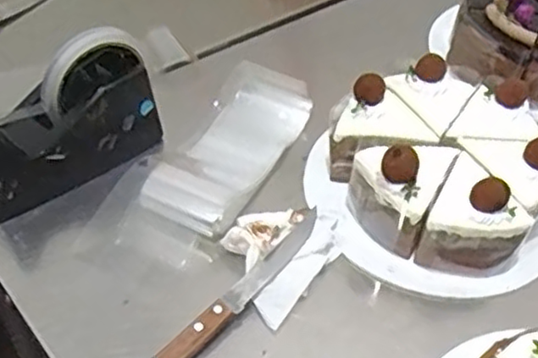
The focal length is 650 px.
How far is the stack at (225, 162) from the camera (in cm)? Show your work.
Edge pixels: (284, 74), (170, 223)
True size ≈ 15.5 cm
Size in pixels = √((284 - 170)² + (223 - 74)²) = 188 px
Depth = focal length × true size / size in pixels = 650 × 15.5 / 188 = 53.6 cm
